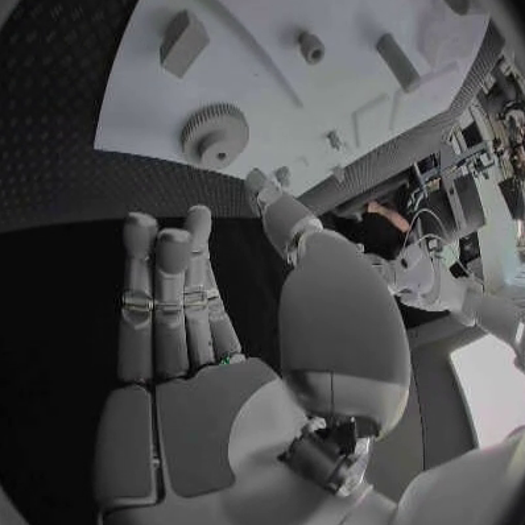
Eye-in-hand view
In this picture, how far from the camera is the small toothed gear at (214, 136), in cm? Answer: Roughly 12.6 cm.
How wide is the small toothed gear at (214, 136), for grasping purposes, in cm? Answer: Close to 5.4 cm.
